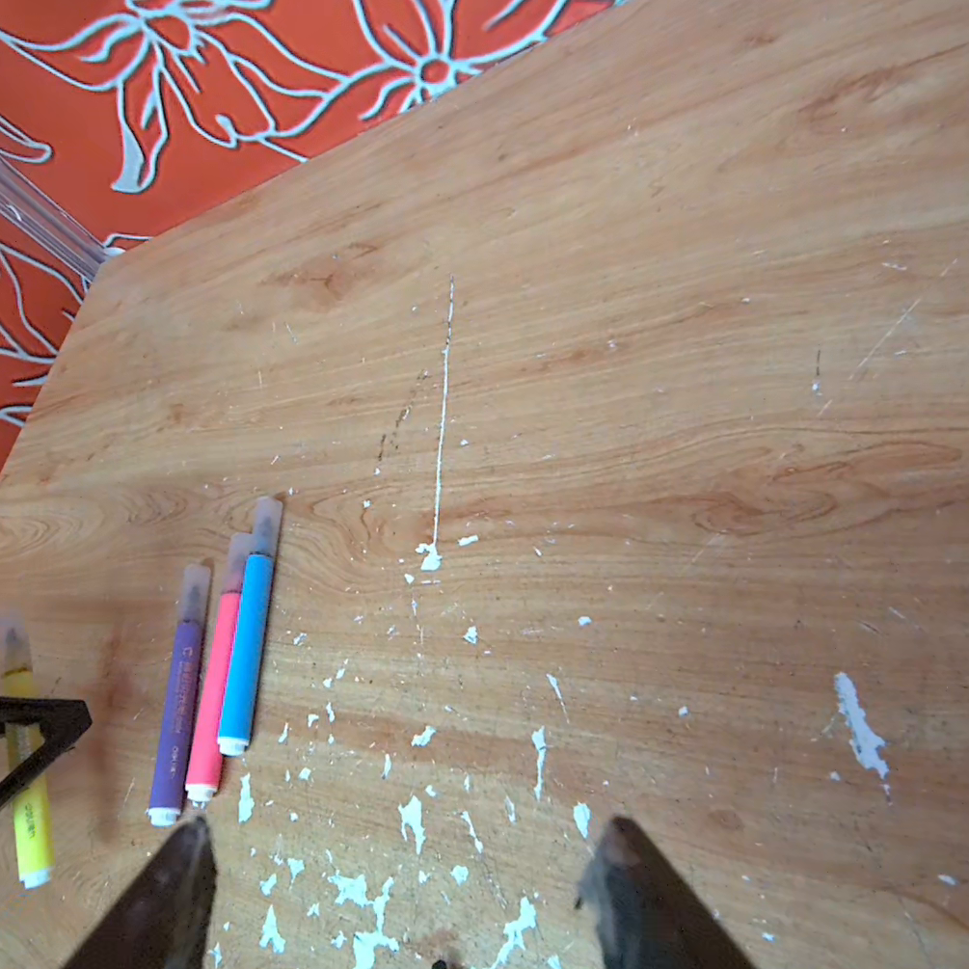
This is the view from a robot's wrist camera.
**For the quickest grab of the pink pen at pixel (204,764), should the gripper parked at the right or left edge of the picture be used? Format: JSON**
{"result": "left"}

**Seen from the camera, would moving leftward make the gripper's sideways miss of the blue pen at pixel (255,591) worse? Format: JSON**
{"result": "no"}

